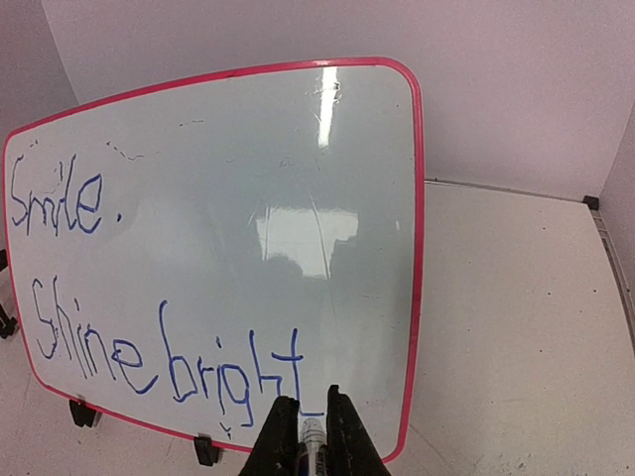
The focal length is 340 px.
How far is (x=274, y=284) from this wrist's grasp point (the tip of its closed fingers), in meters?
0.145

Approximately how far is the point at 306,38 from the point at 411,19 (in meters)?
0.160

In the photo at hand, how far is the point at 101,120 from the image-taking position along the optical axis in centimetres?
23.4

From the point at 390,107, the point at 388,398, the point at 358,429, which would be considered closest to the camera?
the point at 358,429

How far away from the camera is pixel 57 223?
0.847 ft

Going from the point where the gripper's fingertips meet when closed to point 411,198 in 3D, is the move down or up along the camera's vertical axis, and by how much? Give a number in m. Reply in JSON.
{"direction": "up", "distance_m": 0.077}

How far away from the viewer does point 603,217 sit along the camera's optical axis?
428 millimetres

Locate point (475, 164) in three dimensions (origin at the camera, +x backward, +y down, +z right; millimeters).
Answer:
(-512, -123, 274)

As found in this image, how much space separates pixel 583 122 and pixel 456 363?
41.3 cm

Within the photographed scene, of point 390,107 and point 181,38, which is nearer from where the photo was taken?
point 390,107

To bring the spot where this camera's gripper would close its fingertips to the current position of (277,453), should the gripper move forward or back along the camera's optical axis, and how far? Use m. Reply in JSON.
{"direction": "back", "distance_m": 0.032}

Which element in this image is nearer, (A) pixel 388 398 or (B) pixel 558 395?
(A) pixel 388 398

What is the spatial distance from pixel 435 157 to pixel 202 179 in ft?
1.393

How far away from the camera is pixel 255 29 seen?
1.529 feet

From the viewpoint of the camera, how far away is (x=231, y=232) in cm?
23.3

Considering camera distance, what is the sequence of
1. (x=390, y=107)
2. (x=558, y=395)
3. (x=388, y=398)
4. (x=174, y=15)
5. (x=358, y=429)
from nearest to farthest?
(x=358, y=429) → (x=390, y=107) → (x=388, y=398) → (x=558, y=395) → (x=174, y=15)

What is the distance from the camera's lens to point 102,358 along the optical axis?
0.878 feet

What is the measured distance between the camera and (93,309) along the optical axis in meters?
0.261

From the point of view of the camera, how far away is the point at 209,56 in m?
0.522

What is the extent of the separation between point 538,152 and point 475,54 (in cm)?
19.0

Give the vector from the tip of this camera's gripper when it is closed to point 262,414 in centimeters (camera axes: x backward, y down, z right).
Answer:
(-15.0, 8.7, -4.0)

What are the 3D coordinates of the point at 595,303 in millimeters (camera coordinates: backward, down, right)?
(-316, 81, 354)

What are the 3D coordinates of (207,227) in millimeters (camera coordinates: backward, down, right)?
(-234, -8, -72)

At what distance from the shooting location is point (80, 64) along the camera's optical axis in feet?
1.981

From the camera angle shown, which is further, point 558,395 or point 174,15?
point 174,15

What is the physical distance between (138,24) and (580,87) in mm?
756

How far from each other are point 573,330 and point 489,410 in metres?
0.148
